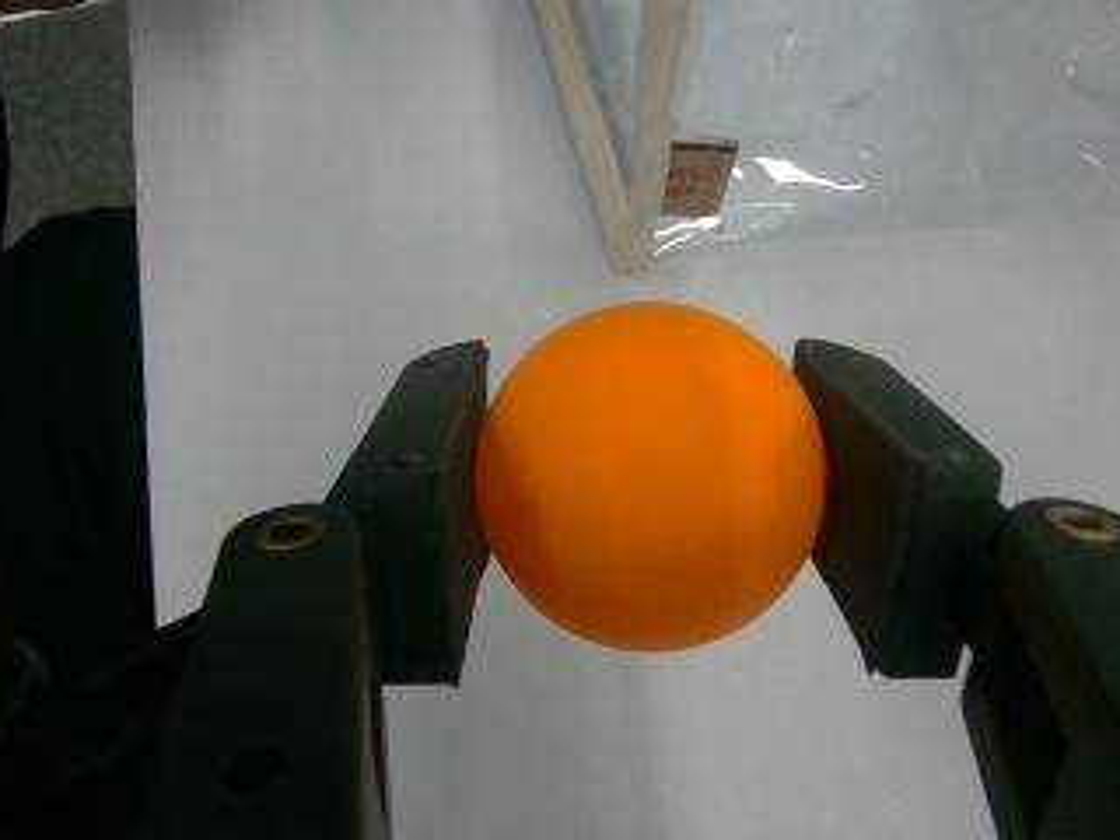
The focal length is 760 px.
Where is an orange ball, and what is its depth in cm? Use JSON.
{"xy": [652, 446], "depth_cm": 8.7}
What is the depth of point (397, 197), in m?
0.260
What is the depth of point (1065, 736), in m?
0.059
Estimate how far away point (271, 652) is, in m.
0.059
